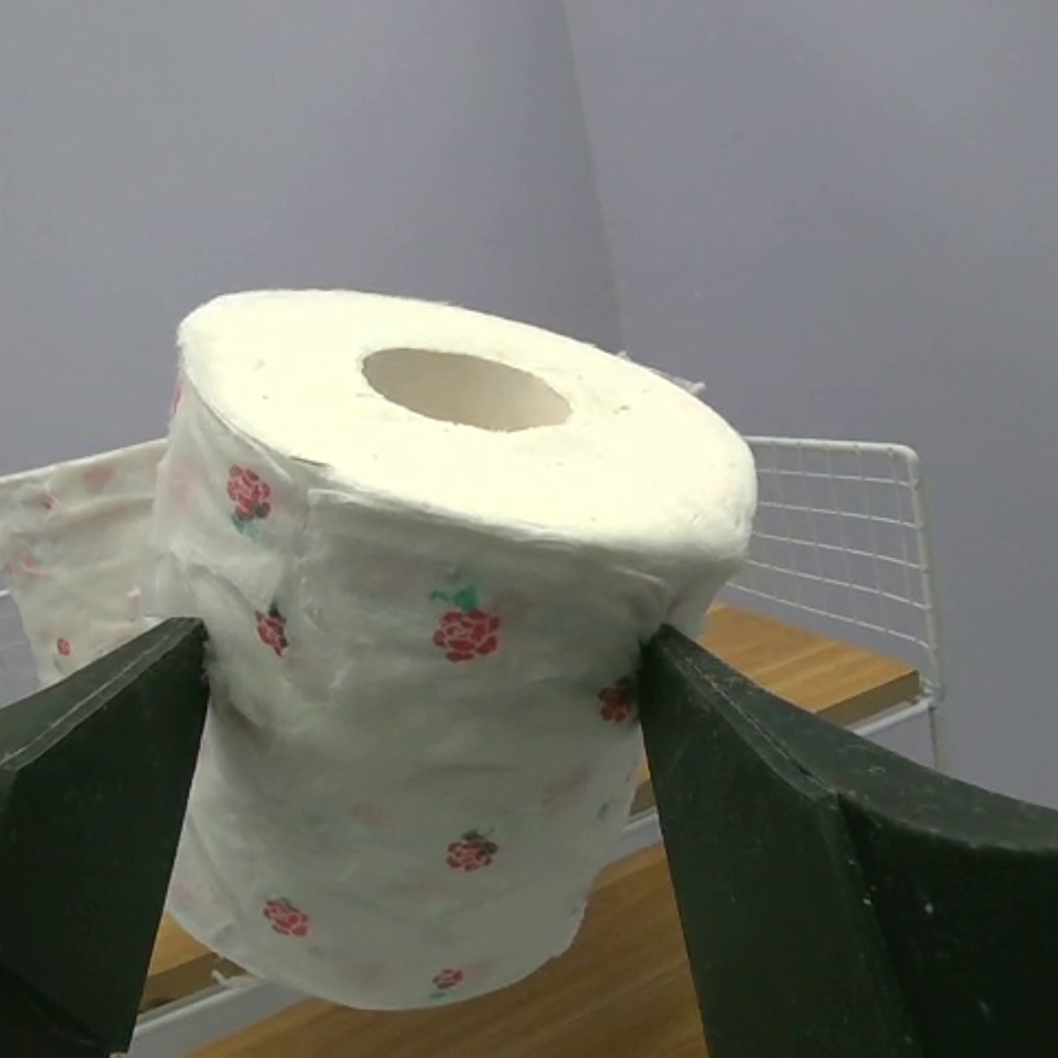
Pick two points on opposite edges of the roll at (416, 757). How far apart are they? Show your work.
Real span ≈ 13.7 cm
Endpoints: (380, 1007), (482, 314)
Span in pixels = √((482 − 380)² + (1007 − 314)²) = 700 px
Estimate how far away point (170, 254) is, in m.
0.538
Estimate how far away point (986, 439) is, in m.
0.474
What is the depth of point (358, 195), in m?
0.587
